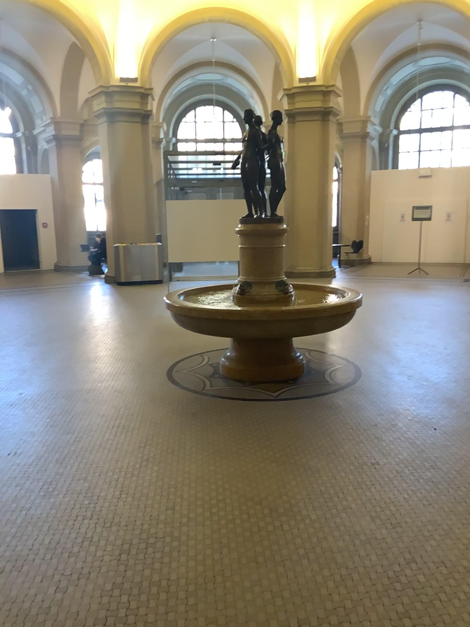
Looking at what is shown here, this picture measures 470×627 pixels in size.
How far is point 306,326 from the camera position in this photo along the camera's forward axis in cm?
443

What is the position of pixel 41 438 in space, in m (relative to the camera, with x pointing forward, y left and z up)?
(3.69, 1.37, -0.94)

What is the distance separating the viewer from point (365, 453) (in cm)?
339

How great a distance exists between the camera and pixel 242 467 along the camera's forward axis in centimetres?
323

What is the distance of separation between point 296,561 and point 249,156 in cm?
365

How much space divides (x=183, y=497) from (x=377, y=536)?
105cm

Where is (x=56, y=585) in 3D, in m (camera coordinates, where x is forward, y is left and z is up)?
(2.21, 0.76, -1.19)

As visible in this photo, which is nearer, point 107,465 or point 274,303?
point 107,465

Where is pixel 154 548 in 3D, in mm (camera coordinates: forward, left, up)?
(2445, 375, -1139)

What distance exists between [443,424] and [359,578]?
74.4 inches

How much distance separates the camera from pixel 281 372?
4.98 metres

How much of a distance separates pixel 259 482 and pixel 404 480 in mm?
843

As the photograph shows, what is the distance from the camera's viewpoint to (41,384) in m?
4.83

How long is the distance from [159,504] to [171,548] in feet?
1.31

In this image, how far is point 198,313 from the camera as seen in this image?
457cm

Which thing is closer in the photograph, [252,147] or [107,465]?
[107,465]

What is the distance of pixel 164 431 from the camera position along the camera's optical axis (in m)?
3.81

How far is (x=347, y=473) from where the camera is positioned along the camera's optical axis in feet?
10.3

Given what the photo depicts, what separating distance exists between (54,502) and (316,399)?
7.65 feet

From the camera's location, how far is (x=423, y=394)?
4.41 m
